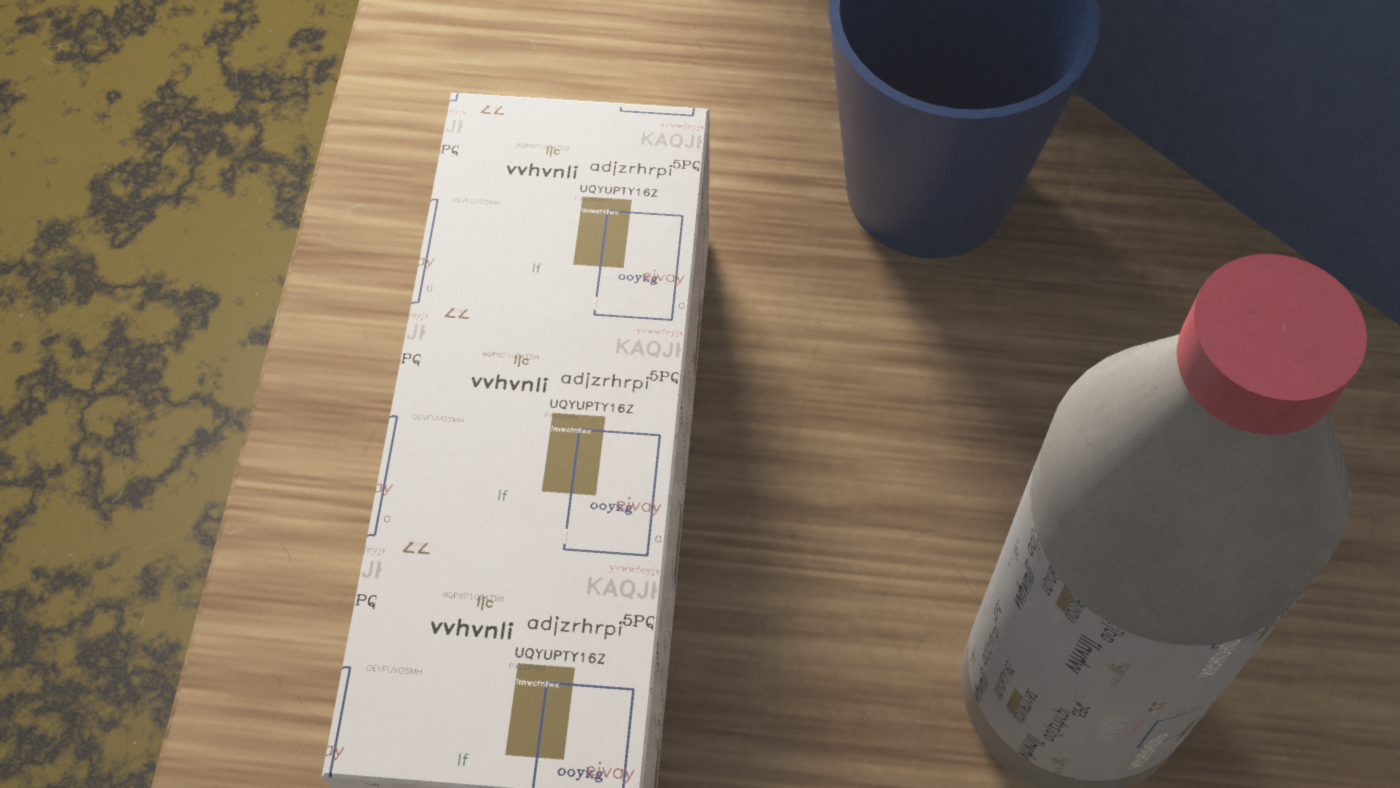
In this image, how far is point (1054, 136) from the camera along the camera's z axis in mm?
560

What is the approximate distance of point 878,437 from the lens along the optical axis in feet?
1.664

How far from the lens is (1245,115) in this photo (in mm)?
515

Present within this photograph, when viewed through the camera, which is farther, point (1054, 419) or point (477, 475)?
point (477, 475)

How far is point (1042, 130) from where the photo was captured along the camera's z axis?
0.479 metres

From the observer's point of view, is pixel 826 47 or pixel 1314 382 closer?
pixel 1314 382

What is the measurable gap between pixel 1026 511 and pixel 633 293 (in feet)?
0.424

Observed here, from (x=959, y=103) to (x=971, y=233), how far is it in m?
0.049

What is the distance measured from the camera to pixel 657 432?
434 mm

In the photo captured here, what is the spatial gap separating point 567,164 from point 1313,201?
22.6 cm

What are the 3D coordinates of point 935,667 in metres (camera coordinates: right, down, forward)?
(0.065, 0.075, 0.473)

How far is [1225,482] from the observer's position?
1.050ft

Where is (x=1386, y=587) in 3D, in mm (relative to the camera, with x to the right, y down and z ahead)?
(193, 55, 484)

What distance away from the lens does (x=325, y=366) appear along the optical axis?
519 millimetres

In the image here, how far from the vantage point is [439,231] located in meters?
0.463

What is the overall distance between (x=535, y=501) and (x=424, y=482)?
2.8 cm

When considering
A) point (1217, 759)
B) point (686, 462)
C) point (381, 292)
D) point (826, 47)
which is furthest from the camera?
point (826, 47)
